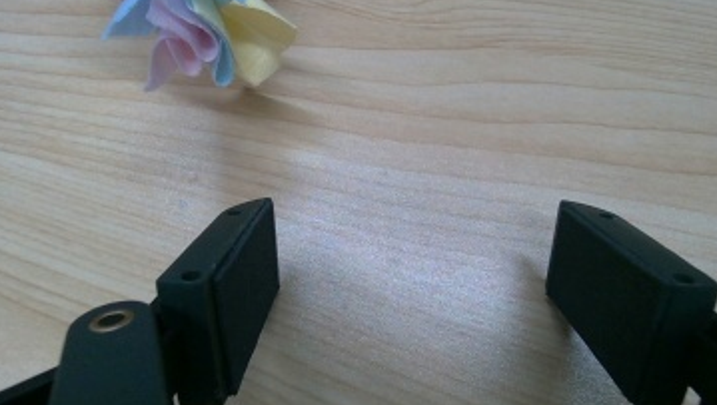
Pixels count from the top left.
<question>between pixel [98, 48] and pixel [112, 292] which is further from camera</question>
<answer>pixel [98, 48]</answer>
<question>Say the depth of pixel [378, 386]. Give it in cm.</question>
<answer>9.1 cm</answer>
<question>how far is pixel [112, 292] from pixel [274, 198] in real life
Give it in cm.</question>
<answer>4.4 cm</answer>
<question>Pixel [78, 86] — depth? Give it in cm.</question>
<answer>14.1 cm</answer>
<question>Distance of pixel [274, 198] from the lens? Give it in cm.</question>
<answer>11.7 cm</answer>
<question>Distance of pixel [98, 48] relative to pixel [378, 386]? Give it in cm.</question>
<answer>14.0 cm</answer>
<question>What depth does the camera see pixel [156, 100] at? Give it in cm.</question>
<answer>13.6 cm</answer>
